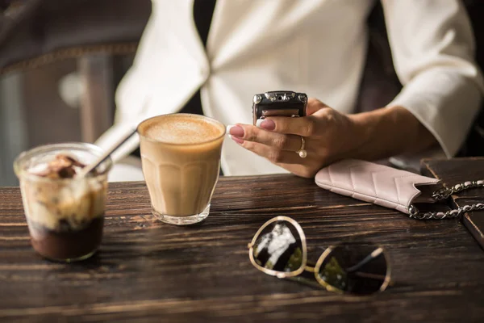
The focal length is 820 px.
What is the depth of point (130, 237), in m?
0.765
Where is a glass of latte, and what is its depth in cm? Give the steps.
Pixel: (181, 165)
Edges: (181, 113), (181, 224)
Apparent span = 224 - 113 = 111 px
True span ≈ 10.6 cm
Depth = focal length * true span / apparent span = 820 * 10.6 / 111 = 78.3 cm
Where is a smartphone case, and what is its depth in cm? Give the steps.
Pixel: (373, 183)
Edges: (316, 174), (437, 183)
Apparent span = sqrt((437 - 316)^2 + (183 - 174)^2) = 121 px
True span ≈ 12.6 cm
Depth = focal length * true span / apparent span = 820 * 12.6 / 121 = 85.4 cm
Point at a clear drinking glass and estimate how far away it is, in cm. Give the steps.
Pixel: (64, 203)
Edges: (55, 144), (72, 261)
Apparent span = sqrt((72 - 55)^2 + (261 - 144)^2) = 118 px
True span ≈ 10.1 cm
Depth = focal length * true span / apparent span = 820 * 10.1 / 118 = 70.2 cm
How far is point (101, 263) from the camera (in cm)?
72.3
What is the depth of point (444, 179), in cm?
87.9
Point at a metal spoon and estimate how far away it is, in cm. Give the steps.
Pixel: (104, 156)
Edges: (77, 177), (136, 130)
Apparent span = sqrt((136 - 77)^2 + (177 - 130)^2) = 75 px
True span ≈ 6.6 cm
Depth = focal length * true span / apparent span = 820 * 6.6 / 75 = 72.2 cm
